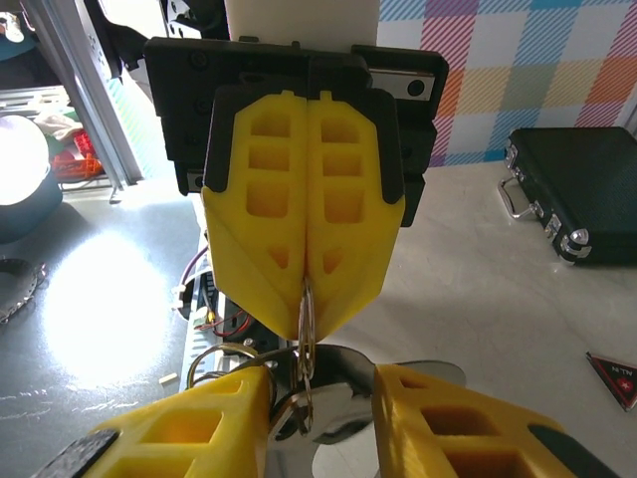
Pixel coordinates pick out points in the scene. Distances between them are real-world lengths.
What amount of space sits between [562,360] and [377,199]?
1.594ft

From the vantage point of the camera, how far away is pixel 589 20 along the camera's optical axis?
2.137 feet

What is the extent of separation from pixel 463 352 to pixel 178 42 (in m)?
0.465

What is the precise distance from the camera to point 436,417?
0.236 feet

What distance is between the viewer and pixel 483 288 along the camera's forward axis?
0.543 meters

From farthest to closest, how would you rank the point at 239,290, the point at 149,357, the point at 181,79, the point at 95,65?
the point at 95,65, the point at 149,357, the point at 181,79, the point at 239,290

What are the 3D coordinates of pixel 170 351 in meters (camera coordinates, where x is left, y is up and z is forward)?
(0.181, -0.140, 0.493)

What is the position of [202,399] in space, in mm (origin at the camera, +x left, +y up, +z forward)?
(21, -31, 74)

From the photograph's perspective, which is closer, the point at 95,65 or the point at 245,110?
the point at 245,110

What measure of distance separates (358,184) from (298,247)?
0.023 meters

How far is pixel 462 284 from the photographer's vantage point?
0.550 m

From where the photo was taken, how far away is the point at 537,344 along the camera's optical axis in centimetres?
47.9

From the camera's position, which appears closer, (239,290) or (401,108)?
(239,290)

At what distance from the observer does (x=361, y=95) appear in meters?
0.114

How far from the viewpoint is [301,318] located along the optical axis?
0.085 meters

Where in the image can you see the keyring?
[307, 300]

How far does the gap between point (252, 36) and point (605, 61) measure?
0.834 m

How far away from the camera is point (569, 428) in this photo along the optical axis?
1.324 feet
